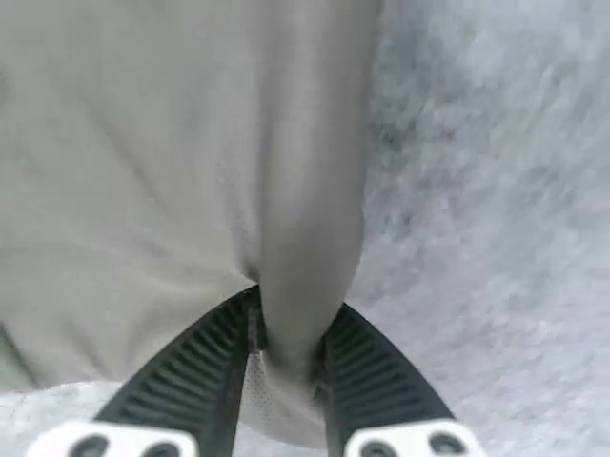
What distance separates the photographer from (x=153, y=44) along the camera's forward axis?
0.398 feet

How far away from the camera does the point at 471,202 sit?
149 mm

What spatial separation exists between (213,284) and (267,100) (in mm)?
70

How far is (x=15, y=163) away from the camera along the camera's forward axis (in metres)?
0.139

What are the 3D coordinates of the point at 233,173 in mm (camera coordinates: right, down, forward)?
(-25, -17, 133)

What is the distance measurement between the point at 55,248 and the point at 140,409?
97 millimetres

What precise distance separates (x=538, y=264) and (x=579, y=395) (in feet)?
0.244

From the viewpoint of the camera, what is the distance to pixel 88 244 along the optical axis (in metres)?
0.154

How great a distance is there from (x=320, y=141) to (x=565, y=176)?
8.5cm

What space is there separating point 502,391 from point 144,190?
0.169 metres

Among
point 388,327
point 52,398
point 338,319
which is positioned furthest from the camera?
point 52,398

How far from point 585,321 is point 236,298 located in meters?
0.138

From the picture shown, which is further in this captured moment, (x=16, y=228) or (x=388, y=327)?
(x=388, y=327)

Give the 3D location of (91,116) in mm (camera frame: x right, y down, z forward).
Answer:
(-69, -35, 133)

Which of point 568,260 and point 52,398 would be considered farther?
point 52,398

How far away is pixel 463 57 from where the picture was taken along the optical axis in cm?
12.8

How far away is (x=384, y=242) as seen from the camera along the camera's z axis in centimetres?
15.8

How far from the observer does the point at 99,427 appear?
75mm

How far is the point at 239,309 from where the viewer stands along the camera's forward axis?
118 millimetres

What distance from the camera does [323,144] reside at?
0.122 meters

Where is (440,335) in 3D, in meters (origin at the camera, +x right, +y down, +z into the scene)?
(0.052, 0.044, 0.176)

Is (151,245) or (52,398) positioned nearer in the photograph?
(151,245)

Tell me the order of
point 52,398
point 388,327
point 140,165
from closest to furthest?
point 140,165 → point 388,327 → point 52,398
